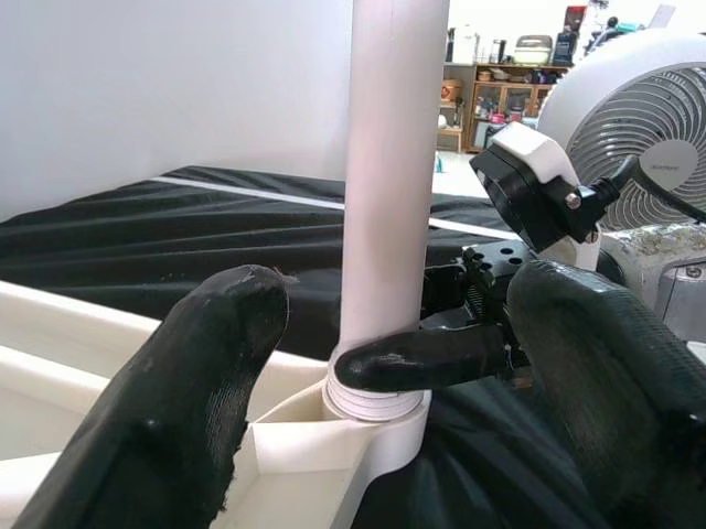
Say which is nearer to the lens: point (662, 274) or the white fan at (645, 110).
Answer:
point (662, 274)
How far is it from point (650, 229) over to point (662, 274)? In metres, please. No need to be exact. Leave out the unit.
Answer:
0.02
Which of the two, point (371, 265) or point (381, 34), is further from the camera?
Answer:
point (371, 265)
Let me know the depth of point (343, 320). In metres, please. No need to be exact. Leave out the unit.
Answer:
0.21
